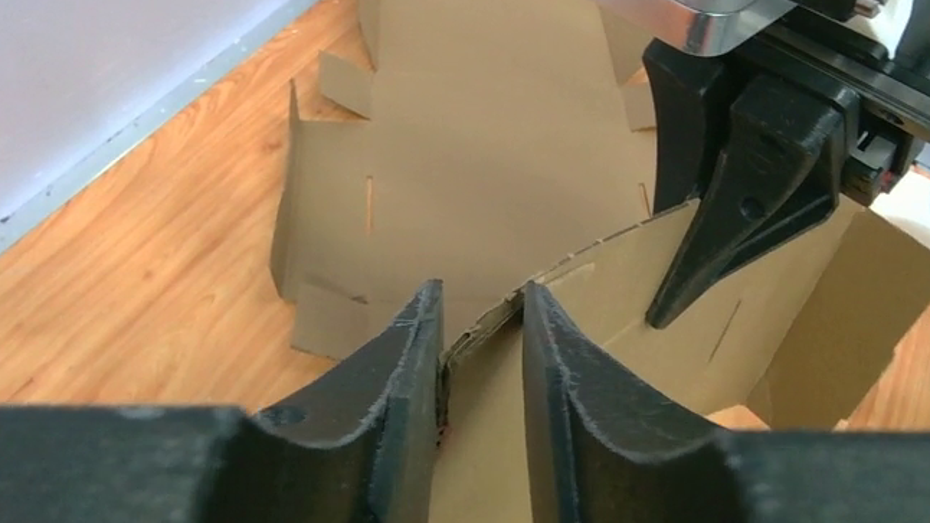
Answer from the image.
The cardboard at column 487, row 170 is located forty-three centimetres from the end effector's fingertips.
